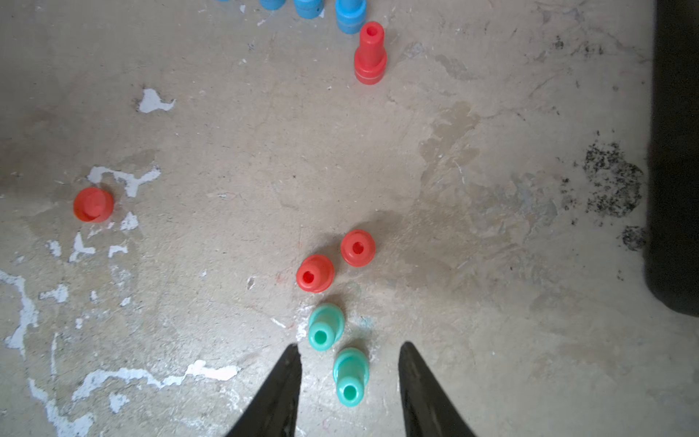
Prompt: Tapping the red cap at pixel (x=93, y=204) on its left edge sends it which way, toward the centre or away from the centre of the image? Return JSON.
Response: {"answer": "toward the centre"}

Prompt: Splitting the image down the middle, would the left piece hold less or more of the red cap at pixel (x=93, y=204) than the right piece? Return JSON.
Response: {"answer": "more"}

